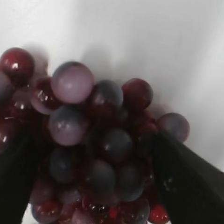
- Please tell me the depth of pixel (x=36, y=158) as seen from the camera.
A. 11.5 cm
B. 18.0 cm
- A
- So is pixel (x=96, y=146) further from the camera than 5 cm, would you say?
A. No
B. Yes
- B
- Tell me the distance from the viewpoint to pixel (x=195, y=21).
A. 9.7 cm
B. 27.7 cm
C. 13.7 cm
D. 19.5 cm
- C
